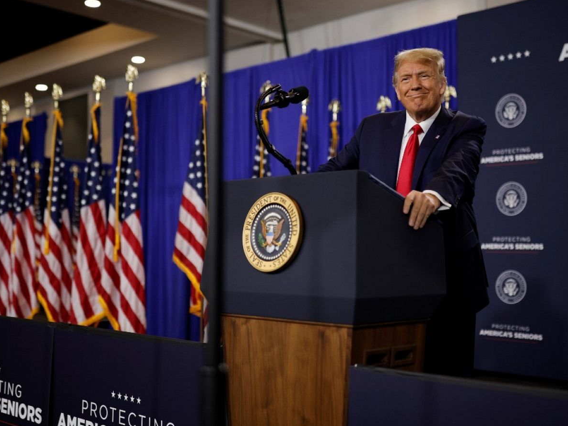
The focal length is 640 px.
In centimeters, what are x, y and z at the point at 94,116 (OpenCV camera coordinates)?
(-186, -95, 644)

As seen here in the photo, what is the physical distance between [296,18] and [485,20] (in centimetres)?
312

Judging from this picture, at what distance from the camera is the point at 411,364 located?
1.60 metres

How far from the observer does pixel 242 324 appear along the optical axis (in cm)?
163

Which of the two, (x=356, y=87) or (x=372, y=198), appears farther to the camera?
(x=356, y=87)

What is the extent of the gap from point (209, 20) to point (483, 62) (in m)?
3.82

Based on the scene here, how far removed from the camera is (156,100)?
833 centimetres

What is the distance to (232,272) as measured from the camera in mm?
1664

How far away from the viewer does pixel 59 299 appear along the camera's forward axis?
6.65 meters

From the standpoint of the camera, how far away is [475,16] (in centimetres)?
438

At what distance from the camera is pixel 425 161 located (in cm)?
192

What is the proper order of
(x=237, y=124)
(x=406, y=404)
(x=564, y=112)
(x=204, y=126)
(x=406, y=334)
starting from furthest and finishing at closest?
(x=237, y=124) → (x=204, y=126) → (x=564, y=112) → (x=406, y=334) → (x=406, y=404)

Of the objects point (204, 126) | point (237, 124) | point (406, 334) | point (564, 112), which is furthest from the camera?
point (237, 124)

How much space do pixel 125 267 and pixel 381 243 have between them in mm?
4949

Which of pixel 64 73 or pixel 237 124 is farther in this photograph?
pixel 64 73

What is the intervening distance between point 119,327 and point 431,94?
4797 mm

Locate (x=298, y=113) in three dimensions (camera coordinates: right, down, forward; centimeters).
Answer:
(15, -104, 678)

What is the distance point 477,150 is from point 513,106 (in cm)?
251

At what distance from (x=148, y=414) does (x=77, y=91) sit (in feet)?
29.0

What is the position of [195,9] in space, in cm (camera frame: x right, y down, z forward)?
(-94, -217, 696)

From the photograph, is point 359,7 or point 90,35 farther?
point 90,35

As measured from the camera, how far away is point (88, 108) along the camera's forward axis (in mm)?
9777

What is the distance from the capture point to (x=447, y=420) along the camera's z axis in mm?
1270
